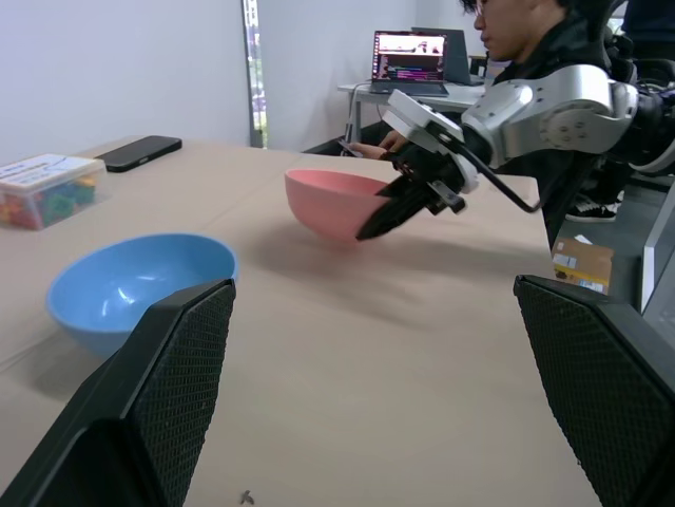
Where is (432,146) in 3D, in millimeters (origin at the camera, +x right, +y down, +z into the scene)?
(81, -93, 352)

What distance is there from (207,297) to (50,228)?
526 millimetres

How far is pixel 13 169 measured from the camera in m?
0.520

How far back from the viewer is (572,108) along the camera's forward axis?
34.0 cm

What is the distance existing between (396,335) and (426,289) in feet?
0.224

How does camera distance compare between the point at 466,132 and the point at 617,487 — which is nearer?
the point at 617,487

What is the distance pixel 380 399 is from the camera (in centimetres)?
27.4

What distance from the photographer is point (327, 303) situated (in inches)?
14.26

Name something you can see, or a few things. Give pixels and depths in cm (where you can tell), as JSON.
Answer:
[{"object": "laptop", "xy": [406, 59]}, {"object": "person", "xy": [538, 43], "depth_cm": 85.5}]

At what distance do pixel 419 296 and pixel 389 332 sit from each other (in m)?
0.055

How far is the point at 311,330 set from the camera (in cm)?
33.3

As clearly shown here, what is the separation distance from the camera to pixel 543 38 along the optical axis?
844mm

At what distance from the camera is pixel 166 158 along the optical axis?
745 mm

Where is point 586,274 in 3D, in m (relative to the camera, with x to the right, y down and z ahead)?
(0.800, 0.060, 1.323)

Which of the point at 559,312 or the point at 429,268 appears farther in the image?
the point at 429,268

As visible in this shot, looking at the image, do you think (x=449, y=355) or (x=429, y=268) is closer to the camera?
(x=449, y=355)

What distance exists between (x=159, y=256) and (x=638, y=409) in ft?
1.208

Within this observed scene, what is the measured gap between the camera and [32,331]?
0.332 meters
